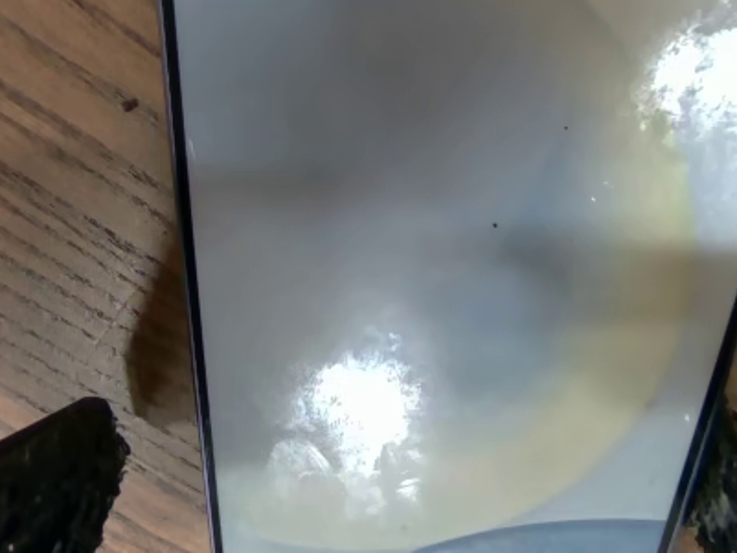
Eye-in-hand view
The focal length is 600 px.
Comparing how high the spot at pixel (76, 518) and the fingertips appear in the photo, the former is lower.
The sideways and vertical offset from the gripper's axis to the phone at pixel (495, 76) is 1 centimeter to the right and 6 centimeters up.
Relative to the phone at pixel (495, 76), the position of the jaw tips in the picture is lower.
